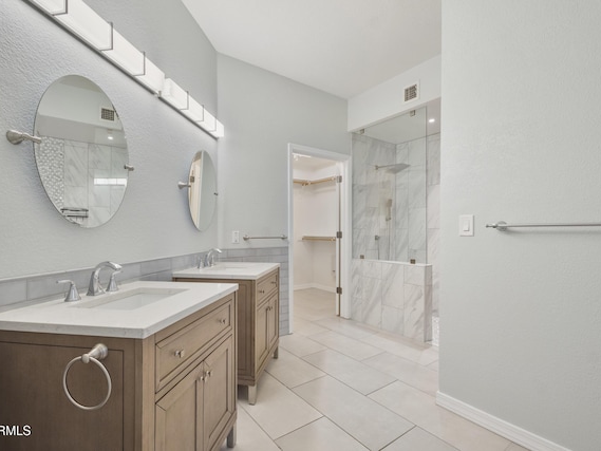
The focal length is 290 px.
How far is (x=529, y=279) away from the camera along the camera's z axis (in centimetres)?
155

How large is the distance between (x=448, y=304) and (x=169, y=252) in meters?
1.85

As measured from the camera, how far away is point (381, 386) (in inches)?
83.7

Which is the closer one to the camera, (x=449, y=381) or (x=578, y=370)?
(x=578, y=370)

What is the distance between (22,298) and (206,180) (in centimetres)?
159

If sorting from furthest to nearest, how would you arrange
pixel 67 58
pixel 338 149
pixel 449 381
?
1. pixel 338 149
2. pixel 449 381
3. pixel 67 58

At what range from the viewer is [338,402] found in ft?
6.26

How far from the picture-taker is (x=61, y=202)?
115 centimetres

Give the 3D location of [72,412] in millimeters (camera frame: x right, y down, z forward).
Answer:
(-657, 537, 826)

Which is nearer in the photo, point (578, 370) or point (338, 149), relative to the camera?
point (578, 370)

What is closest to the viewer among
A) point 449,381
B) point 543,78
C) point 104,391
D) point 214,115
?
point 104,391

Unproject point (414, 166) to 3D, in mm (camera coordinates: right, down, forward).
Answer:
(1264, -659, 3303)

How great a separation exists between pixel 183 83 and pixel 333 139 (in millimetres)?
1929

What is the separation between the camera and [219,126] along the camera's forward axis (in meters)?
2.63

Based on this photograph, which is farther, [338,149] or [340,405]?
[338,149]

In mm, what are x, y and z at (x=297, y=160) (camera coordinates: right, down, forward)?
(-64, -1126, 5043)

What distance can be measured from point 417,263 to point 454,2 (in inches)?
87.2

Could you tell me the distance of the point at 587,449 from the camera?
1368 mm

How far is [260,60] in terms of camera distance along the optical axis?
2891 mm

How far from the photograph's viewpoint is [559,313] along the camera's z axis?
1.45 metres

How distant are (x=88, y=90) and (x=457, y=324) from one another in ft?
7.64

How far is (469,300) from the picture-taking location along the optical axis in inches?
70.0

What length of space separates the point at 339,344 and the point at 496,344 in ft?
4.94
